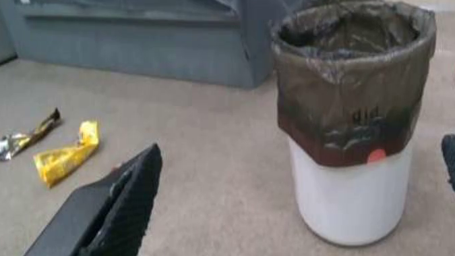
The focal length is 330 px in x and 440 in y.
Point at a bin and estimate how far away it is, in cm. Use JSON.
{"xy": [371, 66], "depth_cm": 42.4}
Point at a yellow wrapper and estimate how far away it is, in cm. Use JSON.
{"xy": [56, 164], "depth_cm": 80.4}
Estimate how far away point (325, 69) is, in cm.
43.1
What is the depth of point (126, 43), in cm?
129.8
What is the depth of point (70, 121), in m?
1.072
